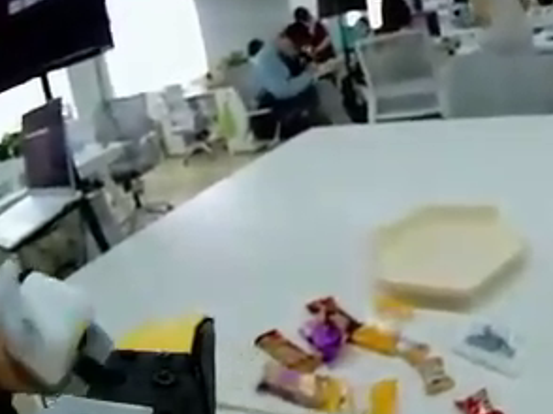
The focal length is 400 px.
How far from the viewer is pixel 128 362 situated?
0.09 metres

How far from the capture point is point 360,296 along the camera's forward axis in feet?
1.64

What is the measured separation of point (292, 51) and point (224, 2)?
386.9cm

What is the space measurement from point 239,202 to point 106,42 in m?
0.49

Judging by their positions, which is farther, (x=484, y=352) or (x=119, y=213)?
(x=119, y=213)

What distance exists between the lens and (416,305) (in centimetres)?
44.6

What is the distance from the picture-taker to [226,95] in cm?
414.4

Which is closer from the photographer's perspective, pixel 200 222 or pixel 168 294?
pixel 168 294

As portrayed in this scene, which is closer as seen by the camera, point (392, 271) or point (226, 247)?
point (392, 271)

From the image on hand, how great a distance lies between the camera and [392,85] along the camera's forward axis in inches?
84.06

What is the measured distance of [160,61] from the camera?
17.150 ft

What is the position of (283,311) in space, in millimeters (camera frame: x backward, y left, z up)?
(-523, -3, -139)

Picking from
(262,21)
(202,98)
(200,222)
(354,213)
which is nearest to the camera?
(354,213)

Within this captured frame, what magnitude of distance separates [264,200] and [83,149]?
83.42 inches

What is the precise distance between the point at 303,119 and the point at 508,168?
6.726ft

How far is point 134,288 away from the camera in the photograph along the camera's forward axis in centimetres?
68.0

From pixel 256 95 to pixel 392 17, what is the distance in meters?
1.07

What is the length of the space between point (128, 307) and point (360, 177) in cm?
55.4

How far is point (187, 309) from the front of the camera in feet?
1.92

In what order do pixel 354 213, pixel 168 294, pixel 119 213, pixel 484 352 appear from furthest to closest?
pixel 119 213 → pixel 354 213 → pixel 168 294 → pixel 484 352

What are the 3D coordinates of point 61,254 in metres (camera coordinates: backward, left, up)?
(-2.723, 1.669, -0.423)

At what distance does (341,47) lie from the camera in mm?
4020

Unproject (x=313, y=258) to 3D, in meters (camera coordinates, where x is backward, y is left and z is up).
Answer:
(-0.621, -0.055, -0.081)
